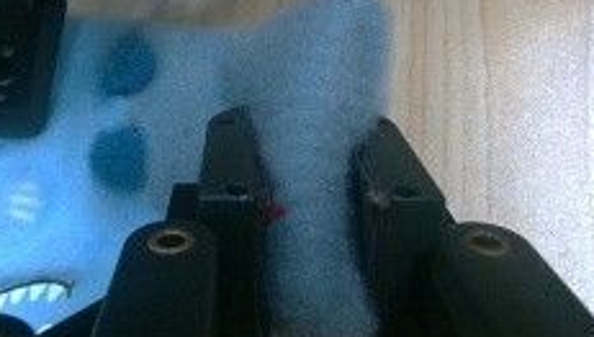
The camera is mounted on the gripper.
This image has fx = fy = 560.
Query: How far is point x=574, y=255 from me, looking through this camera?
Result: 0.12 metres
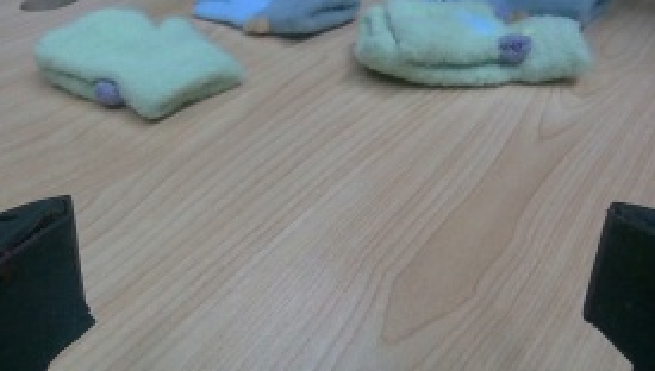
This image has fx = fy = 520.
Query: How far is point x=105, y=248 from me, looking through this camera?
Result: 0.18 metres
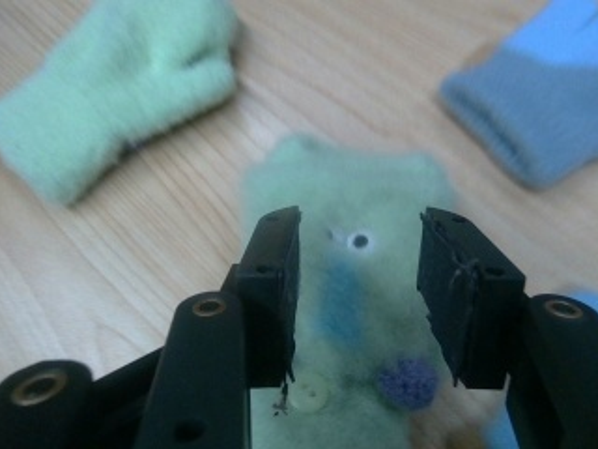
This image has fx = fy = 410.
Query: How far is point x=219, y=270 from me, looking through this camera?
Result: 0.15 metres
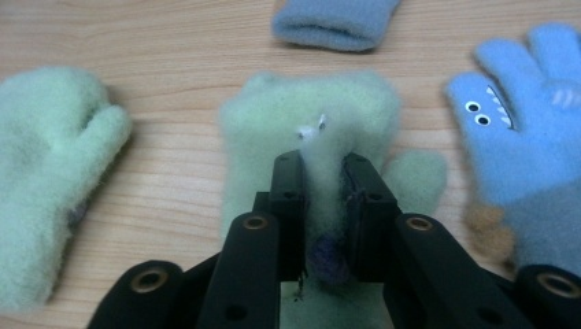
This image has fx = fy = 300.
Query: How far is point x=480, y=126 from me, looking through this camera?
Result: 0.11 metres
